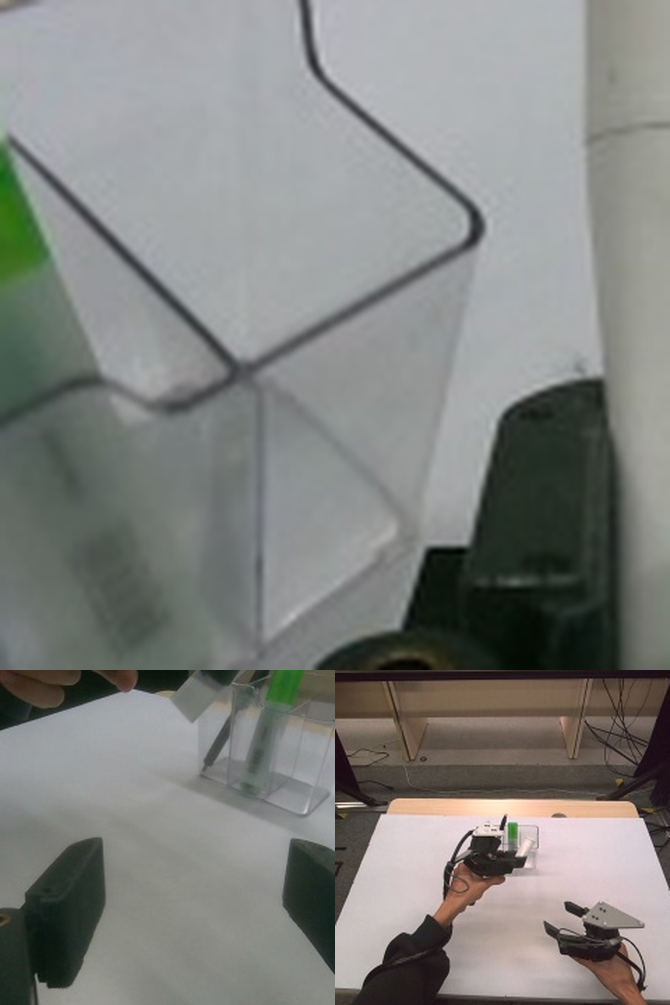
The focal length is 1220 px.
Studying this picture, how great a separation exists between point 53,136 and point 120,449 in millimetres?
63

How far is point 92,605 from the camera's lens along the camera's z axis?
0.577ft

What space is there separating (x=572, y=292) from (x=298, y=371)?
0.469 feet

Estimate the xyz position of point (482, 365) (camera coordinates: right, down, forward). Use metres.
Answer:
(0.034, 0.007, 0.279)

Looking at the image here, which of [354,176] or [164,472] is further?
[354,176]

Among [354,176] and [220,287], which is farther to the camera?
[220,287]

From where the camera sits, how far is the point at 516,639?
68 millimetres

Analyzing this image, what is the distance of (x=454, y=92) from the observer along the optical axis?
343 mm

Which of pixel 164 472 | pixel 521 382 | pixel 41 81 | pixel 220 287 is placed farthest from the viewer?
pixel 521 382

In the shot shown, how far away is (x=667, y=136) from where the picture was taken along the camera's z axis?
8.0 cm

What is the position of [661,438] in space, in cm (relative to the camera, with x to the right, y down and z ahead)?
(2.2, 0.7, 8.1)

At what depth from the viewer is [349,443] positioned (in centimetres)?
19.6

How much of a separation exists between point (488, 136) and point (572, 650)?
27.5cm

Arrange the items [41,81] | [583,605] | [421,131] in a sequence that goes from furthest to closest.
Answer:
[421,131] → [41,81] → [583,605]

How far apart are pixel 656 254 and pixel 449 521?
0.578 ft

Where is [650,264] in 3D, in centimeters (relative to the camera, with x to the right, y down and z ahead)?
(2.1, -0.5, 8.1)

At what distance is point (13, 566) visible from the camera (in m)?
0.156

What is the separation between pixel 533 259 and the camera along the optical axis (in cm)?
30.2

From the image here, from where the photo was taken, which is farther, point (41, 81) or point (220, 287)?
point (220, 287)

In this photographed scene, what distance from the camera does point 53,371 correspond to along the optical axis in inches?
7.08

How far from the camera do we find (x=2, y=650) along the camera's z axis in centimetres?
16.8

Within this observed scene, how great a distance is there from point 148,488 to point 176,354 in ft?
0.201

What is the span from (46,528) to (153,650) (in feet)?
0.170
